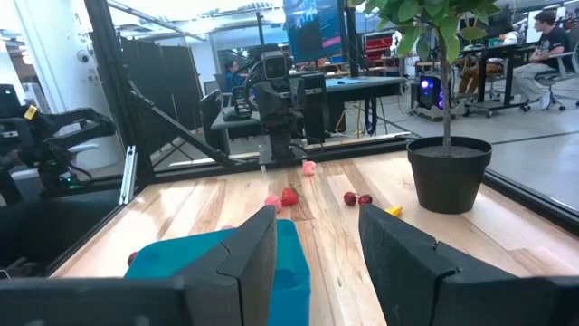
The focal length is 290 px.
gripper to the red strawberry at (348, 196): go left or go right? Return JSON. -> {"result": "right"}
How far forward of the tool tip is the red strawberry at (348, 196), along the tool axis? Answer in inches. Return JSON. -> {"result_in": 14.7}
